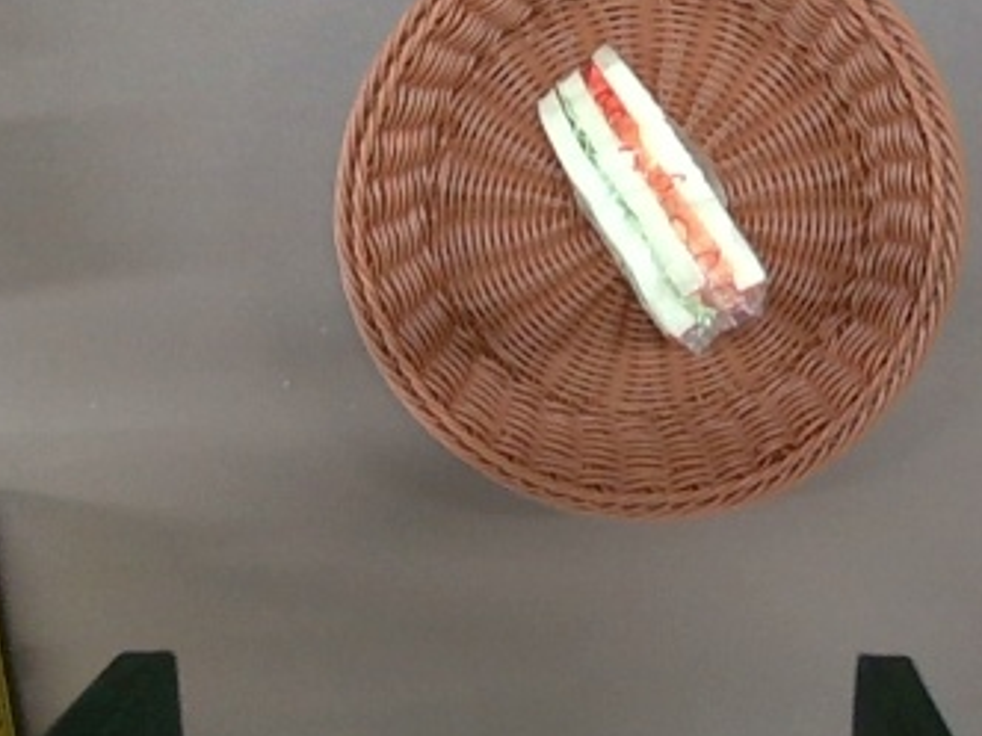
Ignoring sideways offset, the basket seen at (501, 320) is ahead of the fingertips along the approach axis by 0.428 metres.
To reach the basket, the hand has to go left.
